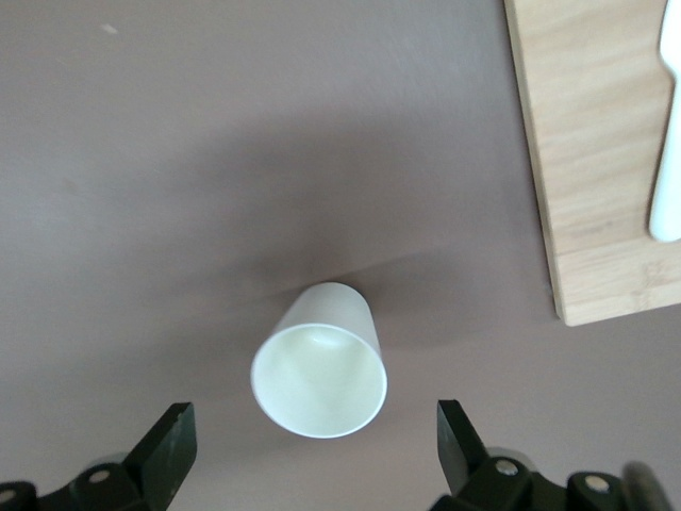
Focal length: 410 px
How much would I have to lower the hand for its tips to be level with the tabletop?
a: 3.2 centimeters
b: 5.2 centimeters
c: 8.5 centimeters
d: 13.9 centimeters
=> d
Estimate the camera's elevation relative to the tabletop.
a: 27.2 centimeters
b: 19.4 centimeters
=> a
